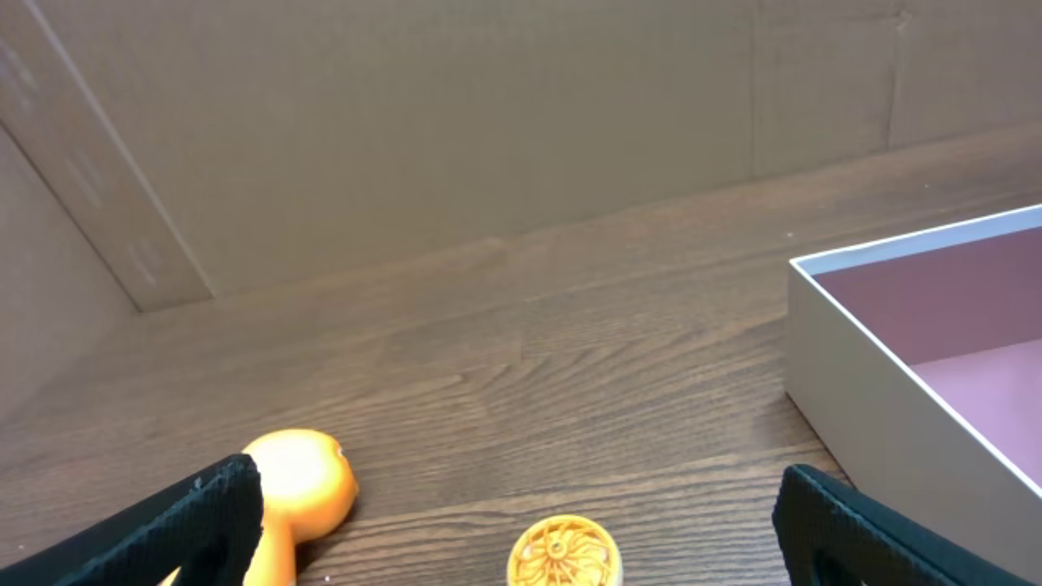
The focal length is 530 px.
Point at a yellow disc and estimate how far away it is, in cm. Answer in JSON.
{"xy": [565, 551], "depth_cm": 23.7}
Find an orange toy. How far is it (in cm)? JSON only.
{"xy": [310, 487], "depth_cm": 27.9}
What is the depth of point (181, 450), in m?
0.402
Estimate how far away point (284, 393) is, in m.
0.437
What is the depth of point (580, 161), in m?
0.574
